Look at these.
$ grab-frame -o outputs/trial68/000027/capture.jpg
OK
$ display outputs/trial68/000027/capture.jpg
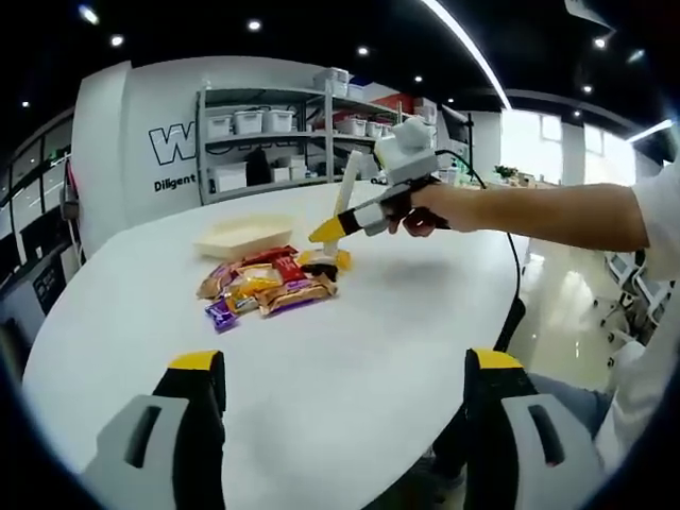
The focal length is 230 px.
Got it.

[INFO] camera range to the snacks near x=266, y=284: 24.7 cm
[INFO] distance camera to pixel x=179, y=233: 52.5 cm
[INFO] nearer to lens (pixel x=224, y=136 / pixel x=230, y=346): pixel x=230, y=346
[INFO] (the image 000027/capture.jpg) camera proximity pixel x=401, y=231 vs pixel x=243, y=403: pixel x=243, y=403
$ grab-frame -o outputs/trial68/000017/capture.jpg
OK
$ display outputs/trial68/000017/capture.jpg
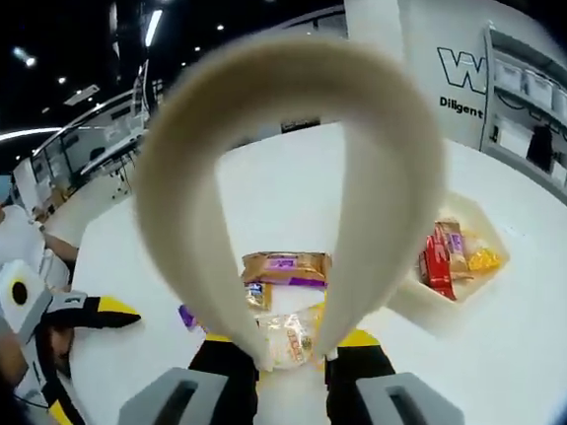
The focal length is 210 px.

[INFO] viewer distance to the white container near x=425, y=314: 13.4 cm
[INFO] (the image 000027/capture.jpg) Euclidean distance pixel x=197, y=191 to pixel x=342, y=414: 287.3 cm
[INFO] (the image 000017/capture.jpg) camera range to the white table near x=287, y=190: 32.8 cm
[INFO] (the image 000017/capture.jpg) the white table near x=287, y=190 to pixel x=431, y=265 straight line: 23.6 cm
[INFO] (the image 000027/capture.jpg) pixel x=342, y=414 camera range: 11.8 cm
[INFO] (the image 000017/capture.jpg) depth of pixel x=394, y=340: 12.2 cm
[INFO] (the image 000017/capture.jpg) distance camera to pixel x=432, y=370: 9.1 cm
